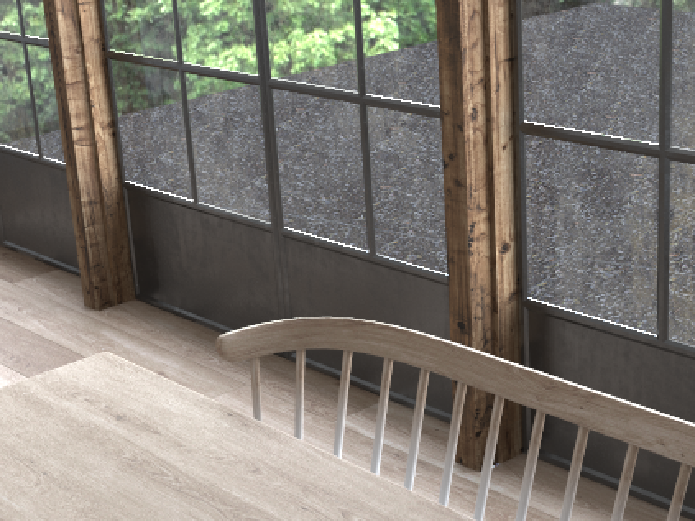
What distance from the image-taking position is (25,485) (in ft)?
6.52

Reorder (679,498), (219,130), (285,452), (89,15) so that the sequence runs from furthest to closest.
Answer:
(89,15)
(219,130)
(285,452)
(679,498)

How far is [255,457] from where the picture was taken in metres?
2.02

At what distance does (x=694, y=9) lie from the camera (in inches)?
115

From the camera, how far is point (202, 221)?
4.48 meters

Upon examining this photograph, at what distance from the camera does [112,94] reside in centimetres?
468

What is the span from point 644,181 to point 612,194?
0.33ft

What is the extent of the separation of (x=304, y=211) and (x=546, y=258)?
0.90m

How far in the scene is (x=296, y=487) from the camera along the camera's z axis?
1.93m

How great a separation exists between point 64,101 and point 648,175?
7.20 ft

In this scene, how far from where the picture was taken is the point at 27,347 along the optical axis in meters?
4.56

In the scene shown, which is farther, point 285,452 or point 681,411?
point 681,411

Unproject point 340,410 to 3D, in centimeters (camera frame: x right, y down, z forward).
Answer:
(-1, 24, 234)

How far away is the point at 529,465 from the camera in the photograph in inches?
82.0

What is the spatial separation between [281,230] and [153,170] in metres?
0.66

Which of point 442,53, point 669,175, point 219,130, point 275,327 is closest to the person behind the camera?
point 275,327

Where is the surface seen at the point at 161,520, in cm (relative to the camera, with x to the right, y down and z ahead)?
(-24, 34, 187)

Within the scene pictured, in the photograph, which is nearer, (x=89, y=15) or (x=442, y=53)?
(x=442, y=53)

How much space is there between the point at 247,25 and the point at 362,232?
68 centimetres

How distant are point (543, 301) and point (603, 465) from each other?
41 centimetres

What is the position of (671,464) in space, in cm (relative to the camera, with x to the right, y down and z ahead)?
(73, 46, 327)

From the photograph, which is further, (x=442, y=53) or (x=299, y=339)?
(x=442, y=53)

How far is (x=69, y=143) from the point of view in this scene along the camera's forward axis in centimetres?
468
